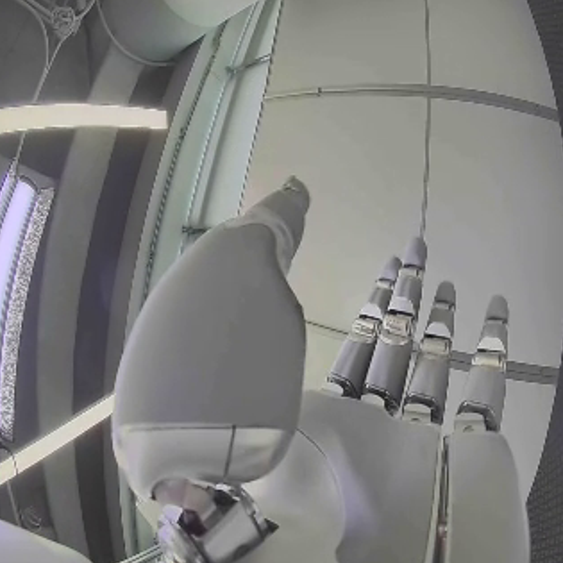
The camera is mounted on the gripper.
<question>Who is nearer to the camera, the spot at pixel (x=342, y=120) or the spot at pixel (x=118, y=235)?
Options: the spot at pixel (x=342, y=120) | the spot at pixel (x=118, y=235)</question>
<answer>the spot at pixel (x=342, y=120)</answer>
<question>What distance separates the spot at pixel (x=222, y=202) from the spot at pixel (x=109, y=360)?
Options: 0.66m | 0.41m | 1.04m</question>
<answer>1.04m</answer>
<question>Next: the spot at pixel (x=109, y=360) or the spot at pixel (x=431, y=206), which is closer to the camera?
Options: the spot at pixel (x=109, y=360) | the spot at pixel (x=431, y=206)</question>
<answer>the spot at pixel (x=431, y=206)</answer>
<question>What's the depth to the spot at pixel (x=136, y=286)?
Options: 3.55m | 2.10m | 1.24m</question>
<answer>1.24m</answer>
<question>Please report the distance between the lens and the spot at pixel (x=104, y=181).
Options: 1.24m | 0.33m | 2.41m | 0.64m</question>
<answer>1.24m</answer>
<question>How far is the spot at pixel (x=222, y=202) from me, looking through this camera?
Options: 1.51m | 3.25m</question>
<answer>1.51m</answer>
